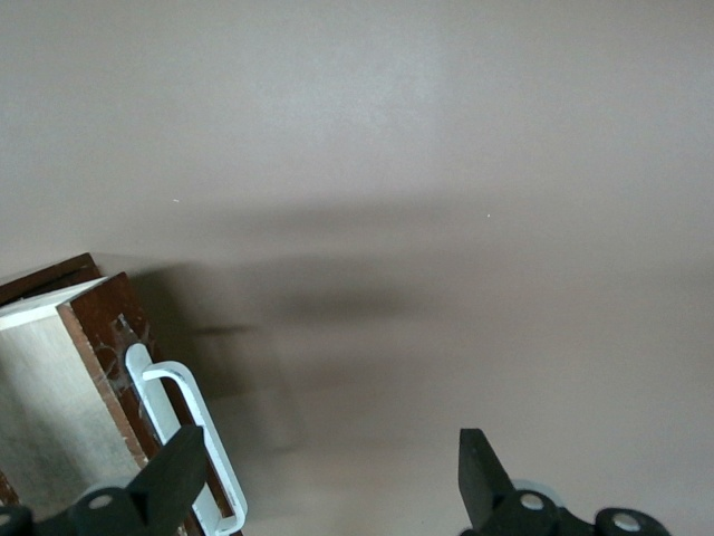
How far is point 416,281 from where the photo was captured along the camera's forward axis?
1.598 ft

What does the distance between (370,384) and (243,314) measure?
17.4cm

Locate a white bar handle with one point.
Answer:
(180,419)

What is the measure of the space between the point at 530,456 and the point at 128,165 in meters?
0.592

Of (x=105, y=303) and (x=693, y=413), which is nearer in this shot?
(x=105, y=303)

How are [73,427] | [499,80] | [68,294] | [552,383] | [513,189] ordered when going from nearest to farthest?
[68,294], [73,427], [499,80], [513,189], [552,383]

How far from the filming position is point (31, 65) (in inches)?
16.19

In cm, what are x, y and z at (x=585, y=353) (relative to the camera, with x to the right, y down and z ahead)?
(27.2, 9.5, 52.1)

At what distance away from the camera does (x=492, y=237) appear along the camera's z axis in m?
0.473

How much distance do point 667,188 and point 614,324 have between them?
0.162 metres

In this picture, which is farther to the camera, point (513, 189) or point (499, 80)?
point (513, 189)

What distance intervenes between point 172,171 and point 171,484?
39.0cm

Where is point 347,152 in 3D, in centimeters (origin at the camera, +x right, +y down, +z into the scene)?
(-1.3, -12.5, 44.2)

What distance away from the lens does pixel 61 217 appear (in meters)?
0.455

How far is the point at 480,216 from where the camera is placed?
466mm

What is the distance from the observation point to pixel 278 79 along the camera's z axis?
41.9 centimetres

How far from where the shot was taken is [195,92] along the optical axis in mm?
421

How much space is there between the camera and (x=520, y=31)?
41.2cm
